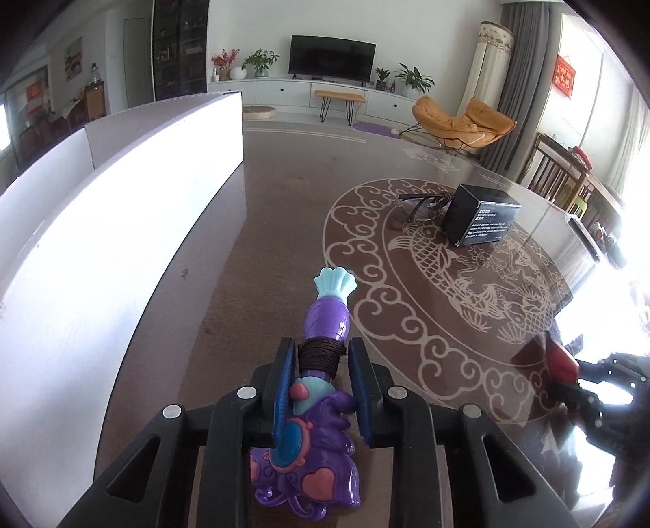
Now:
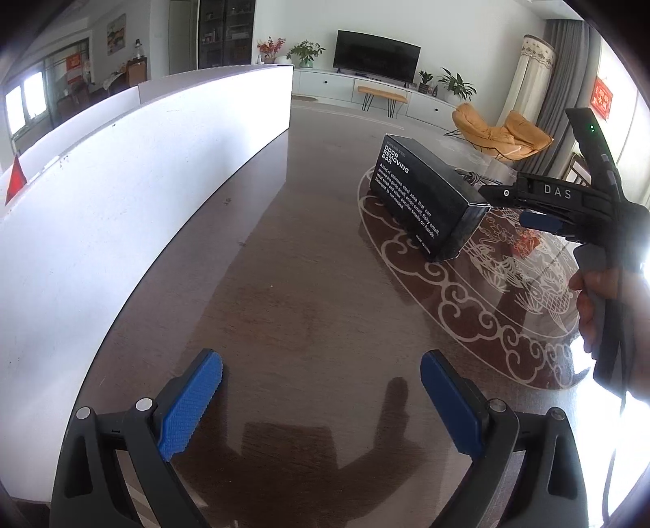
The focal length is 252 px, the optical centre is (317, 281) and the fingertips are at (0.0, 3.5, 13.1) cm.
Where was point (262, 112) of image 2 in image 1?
[212, 153]
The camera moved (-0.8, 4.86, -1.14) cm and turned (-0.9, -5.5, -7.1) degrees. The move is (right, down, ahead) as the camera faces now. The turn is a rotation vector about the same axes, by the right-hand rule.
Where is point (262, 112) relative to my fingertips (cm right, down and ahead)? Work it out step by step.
Same point in image 1: (212, 153)
Lens distortion: too large to triangulate
Estimated depth ~ 23.5 cm
Right of the camera ~ -6.4 cm
Down from the camera ~ -19.4 cm
From the fingertips = (right, down, depth) - fingertips = (-6.4, -19.4, 23.5) - (0.0, 3.5, 13.1) = (-6.4, -22.9, 10.4) cm
Between the fingers? no
